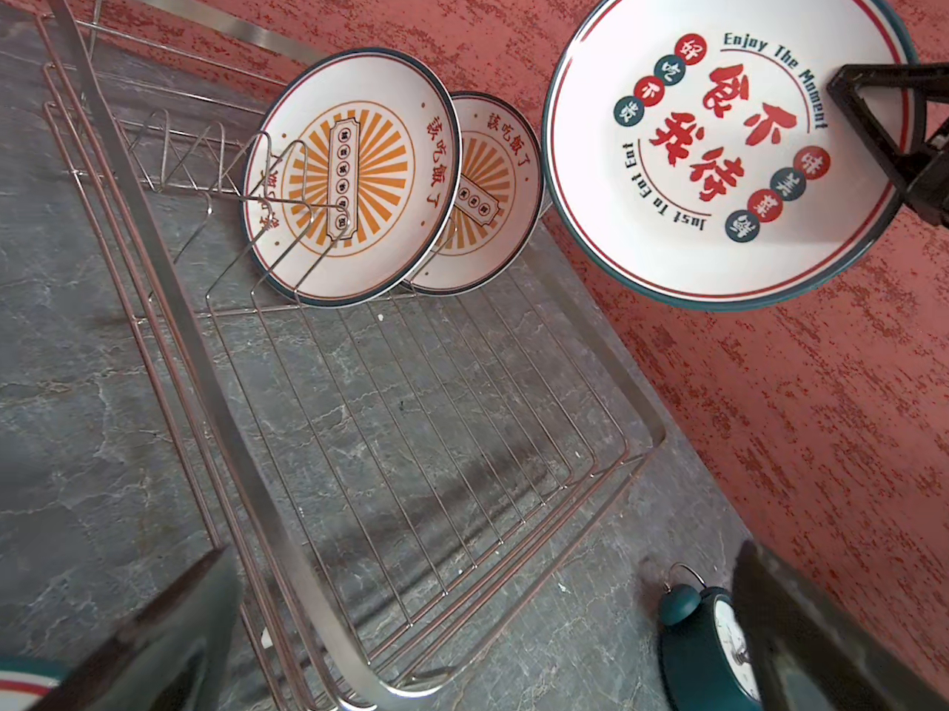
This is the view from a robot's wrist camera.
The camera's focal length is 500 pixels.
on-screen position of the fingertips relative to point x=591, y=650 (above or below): above
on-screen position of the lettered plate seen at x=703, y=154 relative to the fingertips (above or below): above
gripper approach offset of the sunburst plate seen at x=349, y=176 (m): 0.302
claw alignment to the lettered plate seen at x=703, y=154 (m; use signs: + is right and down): (+0.134, -0.021)
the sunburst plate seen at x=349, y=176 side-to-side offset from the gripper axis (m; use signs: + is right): -0.095
